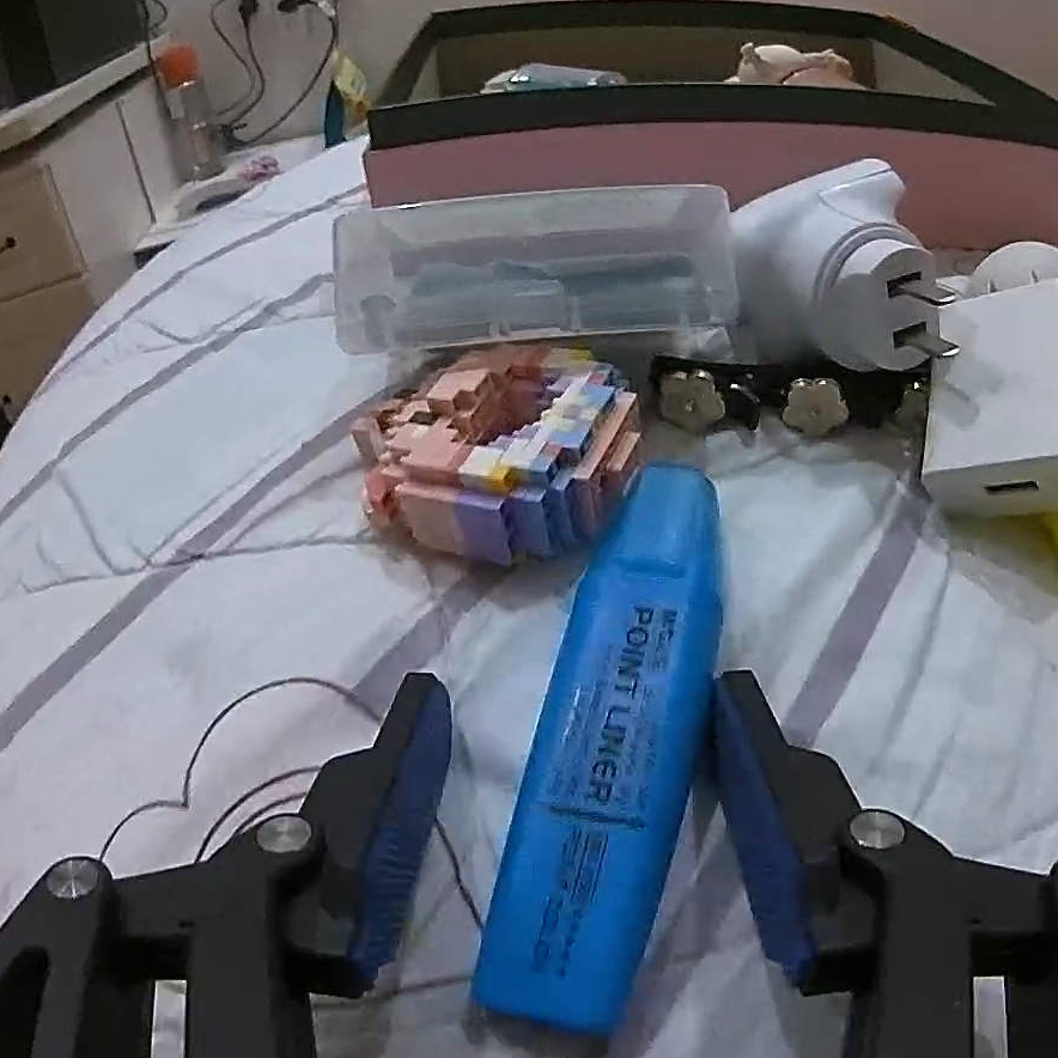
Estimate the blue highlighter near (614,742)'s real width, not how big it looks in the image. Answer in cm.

approx. 2.4 cm

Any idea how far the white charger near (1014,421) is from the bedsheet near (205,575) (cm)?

approx. 17.5 cm

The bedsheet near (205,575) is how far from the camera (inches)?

approx. 5.7 in

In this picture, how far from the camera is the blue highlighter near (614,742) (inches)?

approx. 4.0 in

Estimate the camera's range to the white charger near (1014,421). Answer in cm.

approx. 13.4 cm

